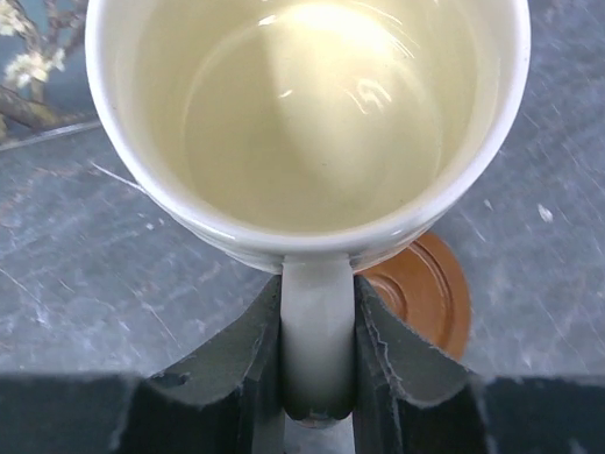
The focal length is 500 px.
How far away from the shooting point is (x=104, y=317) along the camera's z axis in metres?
0.283

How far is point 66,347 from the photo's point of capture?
281 millimetres

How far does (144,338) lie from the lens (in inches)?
11.08

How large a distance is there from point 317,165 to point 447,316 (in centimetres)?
15.9

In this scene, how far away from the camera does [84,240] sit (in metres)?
0.286

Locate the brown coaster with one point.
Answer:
(427, 290)

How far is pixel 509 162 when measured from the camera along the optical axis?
290 millimetres

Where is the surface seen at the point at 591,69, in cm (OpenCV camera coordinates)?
(17.5, -9.6, 29.5)

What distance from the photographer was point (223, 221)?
103mm

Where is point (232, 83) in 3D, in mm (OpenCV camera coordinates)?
(-20, -41, 146)

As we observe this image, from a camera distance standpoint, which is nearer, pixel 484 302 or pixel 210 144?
pixel 210 144

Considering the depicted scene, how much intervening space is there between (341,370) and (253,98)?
0.271ft

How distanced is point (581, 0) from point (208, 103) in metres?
0.271

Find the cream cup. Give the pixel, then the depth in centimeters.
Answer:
(305,98), 14.9 centimeters

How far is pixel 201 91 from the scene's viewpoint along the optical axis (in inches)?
5.61

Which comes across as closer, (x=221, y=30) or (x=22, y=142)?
(x=221, y=30)

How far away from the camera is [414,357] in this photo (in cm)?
8.4

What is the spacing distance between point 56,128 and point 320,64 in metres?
0.201

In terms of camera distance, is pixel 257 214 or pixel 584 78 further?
pixel 584 78
